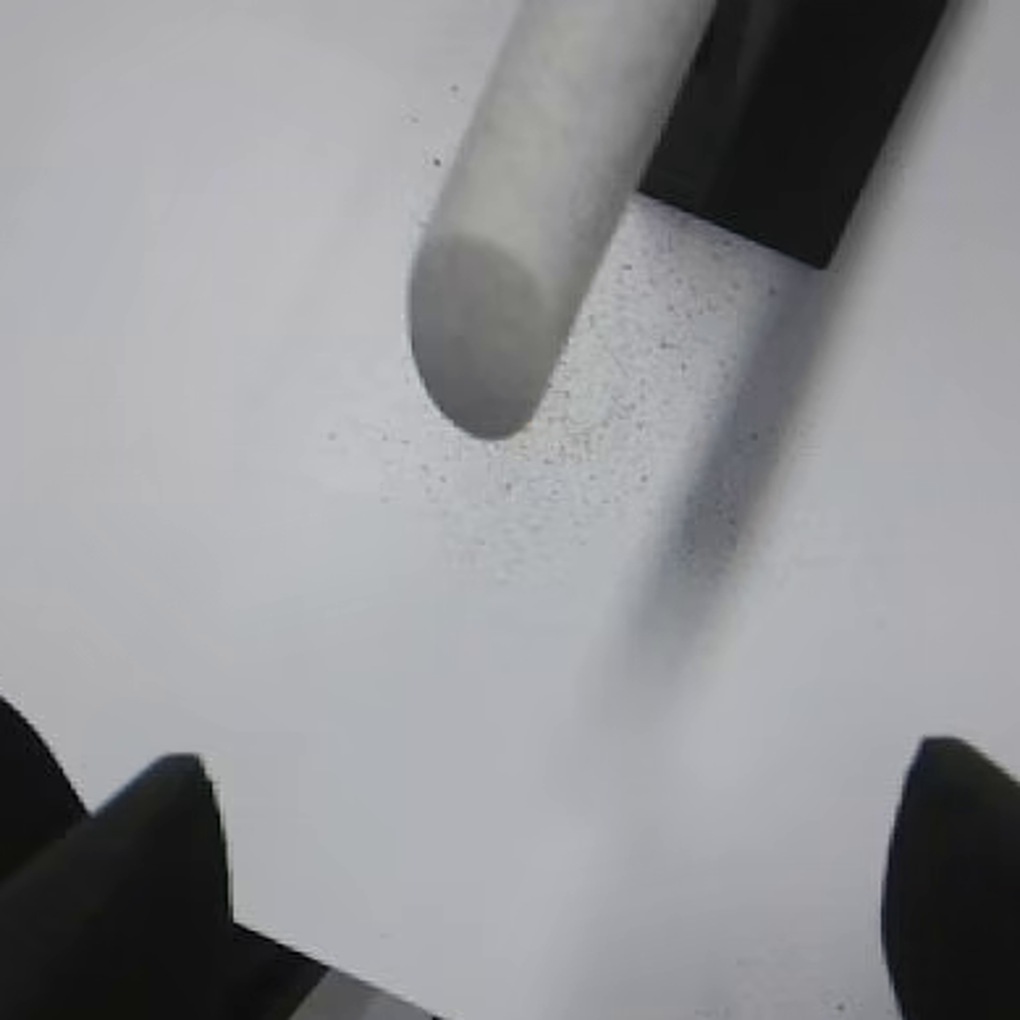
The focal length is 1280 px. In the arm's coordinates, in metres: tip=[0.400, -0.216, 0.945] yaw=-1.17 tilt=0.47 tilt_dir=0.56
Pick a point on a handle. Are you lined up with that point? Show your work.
Handle: pixel (572, 111)
Going straight down, the gripper lands at: (606, 720)
Error right in the image ≈ 0.001 m
Error up in the image ≈ 0.077 m
Image right, in the arm's axes = (cos(yaw), sin(yaw)) = (cos(-1.17), sin(-1.17)) = (0.390, -0.921)
Image up, in the arm's axes = (-sin(yaw), cos(yaw)) = (0.921, 0.390)
Move = error right · image right + error up · image up = 0.001 · (0.390, -0.921) + 0.077 · (0.921, 0.390) = (0.071, 0.029) m
Goal = tip + move = (0.400, -0.216) + (0.071, 0.029) = (0.471, -0.187) m
Distance to move = √(0.071² + 0.029²) = 0.077 m
Lined up (within 0.02 m)? 0.077 ≥ 0.02, so no
